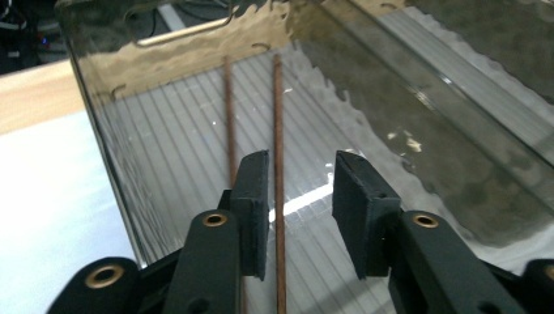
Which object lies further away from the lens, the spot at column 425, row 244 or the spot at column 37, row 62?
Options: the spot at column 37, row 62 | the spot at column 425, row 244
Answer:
the spot at column 37, row 62
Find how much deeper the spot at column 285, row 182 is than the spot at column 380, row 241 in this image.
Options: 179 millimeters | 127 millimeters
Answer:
127 millimeters
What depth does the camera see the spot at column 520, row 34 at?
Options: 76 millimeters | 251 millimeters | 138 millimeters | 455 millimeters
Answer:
251 millimeters
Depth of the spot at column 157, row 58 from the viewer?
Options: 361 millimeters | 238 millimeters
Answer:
238 millimeters
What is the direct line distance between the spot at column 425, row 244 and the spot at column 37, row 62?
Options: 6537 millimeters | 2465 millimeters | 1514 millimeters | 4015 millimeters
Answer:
1514 millimeters
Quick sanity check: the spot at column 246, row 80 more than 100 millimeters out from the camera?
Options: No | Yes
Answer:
Yes
